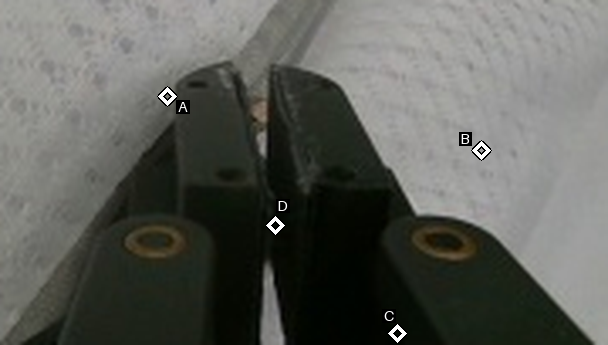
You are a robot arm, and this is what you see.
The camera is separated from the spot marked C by 7.8 cm.
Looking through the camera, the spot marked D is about 9.2 cm away.
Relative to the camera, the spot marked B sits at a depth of 16.3 cm.
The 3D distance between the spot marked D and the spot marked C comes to 2.2 cm.
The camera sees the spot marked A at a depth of 12.3 cm.
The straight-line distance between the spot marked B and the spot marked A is 7.3 cm.
